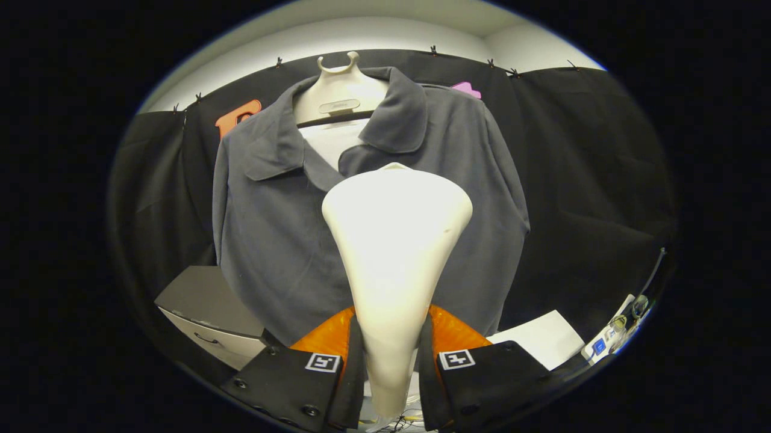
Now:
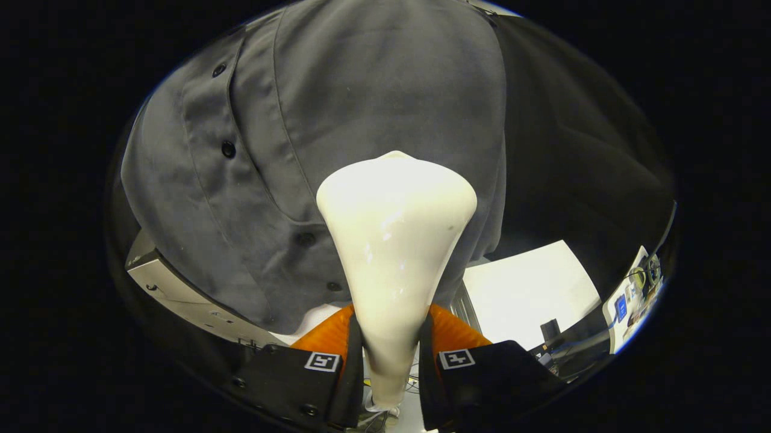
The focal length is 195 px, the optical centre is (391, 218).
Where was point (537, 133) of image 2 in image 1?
[544, 228]
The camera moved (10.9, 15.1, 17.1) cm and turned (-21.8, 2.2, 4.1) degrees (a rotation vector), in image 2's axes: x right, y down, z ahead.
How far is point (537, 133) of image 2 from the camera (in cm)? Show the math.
Match in image 1: (544, 228)
Lens distortion: too large to triangulate
Depth ≈ 60.8 cm
